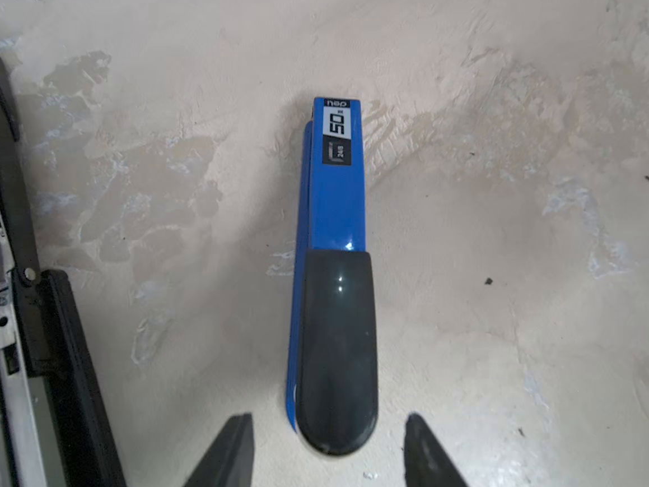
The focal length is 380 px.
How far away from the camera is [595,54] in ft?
0.773

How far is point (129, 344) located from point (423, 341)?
0.145 metres

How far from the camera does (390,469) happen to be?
0.589ft

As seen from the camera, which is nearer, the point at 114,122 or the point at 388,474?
the point at 388,474

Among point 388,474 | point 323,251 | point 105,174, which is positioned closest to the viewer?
point 323,251

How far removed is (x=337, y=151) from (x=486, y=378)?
0.128 metres

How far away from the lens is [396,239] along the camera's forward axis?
0.203 m

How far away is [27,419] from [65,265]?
0.229ft

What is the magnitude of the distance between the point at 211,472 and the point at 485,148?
0.676ft

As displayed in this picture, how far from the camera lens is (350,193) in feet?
0.521

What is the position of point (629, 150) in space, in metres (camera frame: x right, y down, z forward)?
(0.182, -0.052, 0.222)

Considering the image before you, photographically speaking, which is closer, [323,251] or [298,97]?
[323,251]

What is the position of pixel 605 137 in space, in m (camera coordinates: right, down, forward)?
(0.168, -0.060, 0.223)

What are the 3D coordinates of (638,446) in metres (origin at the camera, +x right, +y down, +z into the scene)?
(0.151, 0.091, 0.187)

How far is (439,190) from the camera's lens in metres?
0.210

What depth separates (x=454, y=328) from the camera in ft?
0.639

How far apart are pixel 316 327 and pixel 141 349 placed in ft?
0.347

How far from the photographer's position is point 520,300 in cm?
19.9

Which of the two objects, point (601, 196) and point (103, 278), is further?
point (601, 196)

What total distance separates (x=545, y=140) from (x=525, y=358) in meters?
0.118

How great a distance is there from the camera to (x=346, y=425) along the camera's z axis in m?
0.120

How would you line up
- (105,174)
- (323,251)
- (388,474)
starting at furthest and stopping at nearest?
1. (105,174)
2. (388,474)
3. (323,251)

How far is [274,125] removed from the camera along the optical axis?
214mm
